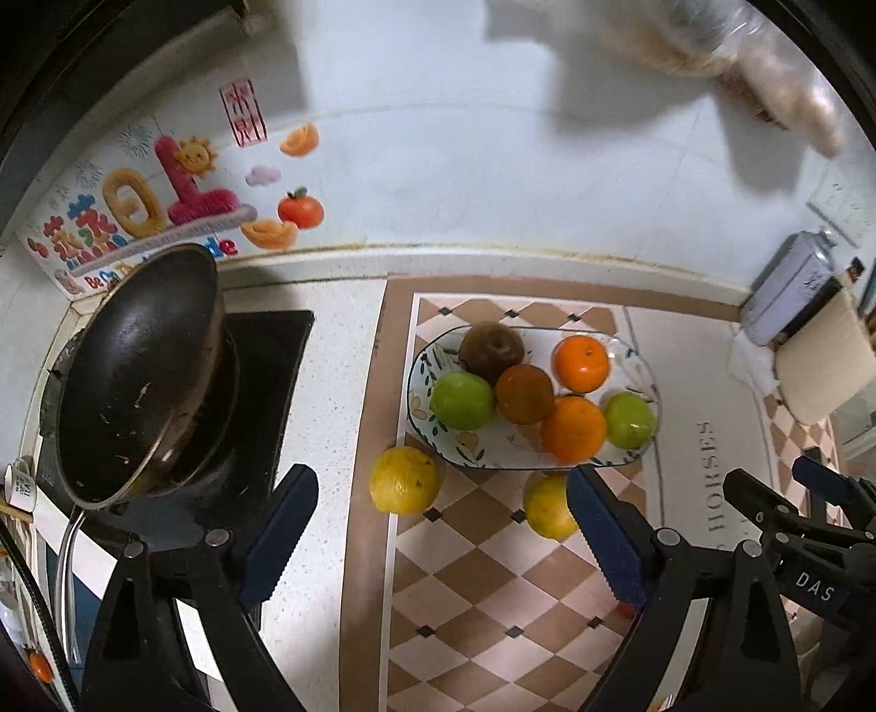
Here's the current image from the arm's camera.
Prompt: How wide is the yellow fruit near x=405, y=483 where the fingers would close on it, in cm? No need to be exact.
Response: 6 cm.

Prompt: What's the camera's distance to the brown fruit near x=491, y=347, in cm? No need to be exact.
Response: 31 cm.

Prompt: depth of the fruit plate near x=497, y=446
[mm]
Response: 322 mm.

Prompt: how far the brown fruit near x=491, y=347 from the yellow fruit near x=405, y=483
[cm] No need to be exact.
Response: 15 cm.

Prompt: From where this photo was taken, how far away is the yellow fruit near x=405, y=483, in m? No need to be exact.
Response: 0.26 m.

